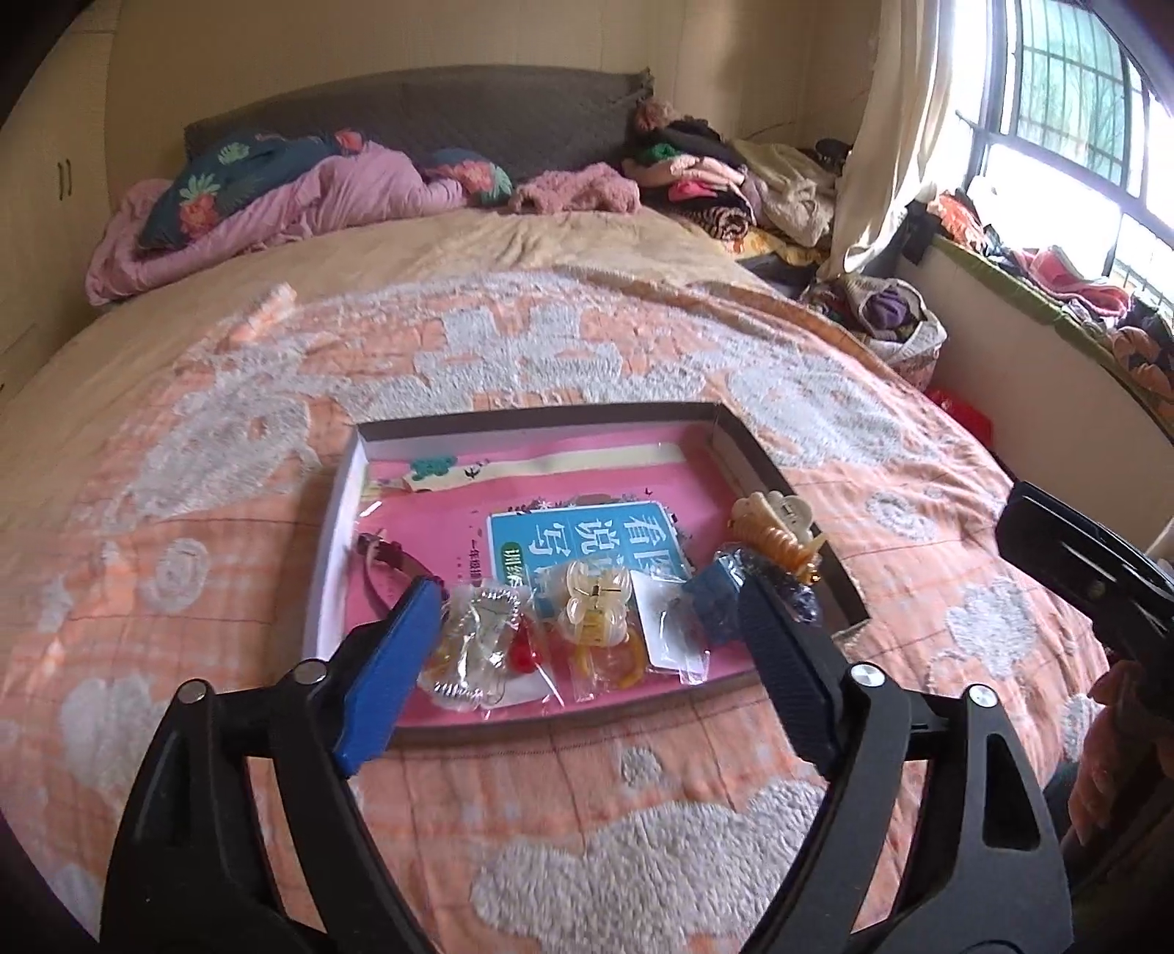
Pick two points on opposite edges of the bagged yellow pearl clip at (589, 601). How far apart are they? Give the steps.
Real span ≈ 2.9 cm
Edges: (567, 600), (627, 605)
Span in pixels = √((627 − 567)² + (605 − 600)²) = 60 px
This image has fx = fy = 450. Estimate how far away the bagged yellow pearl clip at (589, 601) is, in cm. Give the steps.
Depth = focal length × real span ÷ span in pixels = 450 × 2.9 ÷ 60 = 21.8 cm
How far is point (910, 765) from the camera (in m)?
0.171
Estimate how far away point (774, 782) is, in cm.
17.9
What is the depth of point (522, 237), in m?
0.948
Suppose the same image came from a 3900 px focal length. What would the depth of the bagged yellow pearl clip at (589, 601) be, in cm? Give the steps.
Depth = focal length × real span ÷ span in pixels = 3900 × 2.9 ÷ 60 = 188.5 cm
